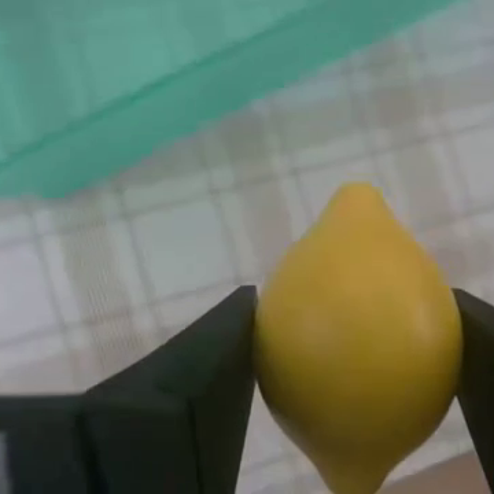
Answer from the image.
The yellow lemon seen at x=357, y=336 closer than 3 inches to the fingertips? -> yep
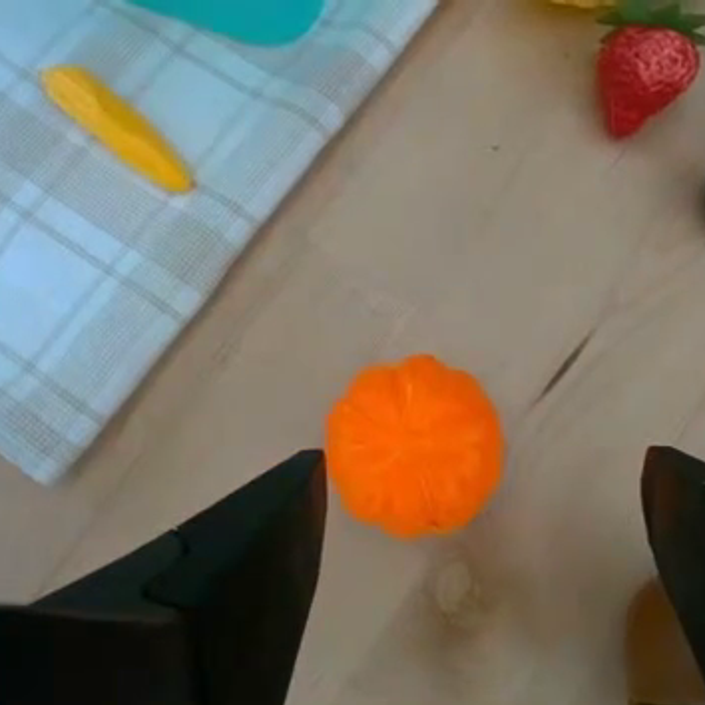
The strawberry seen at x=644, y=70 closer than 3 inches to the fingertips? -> nope
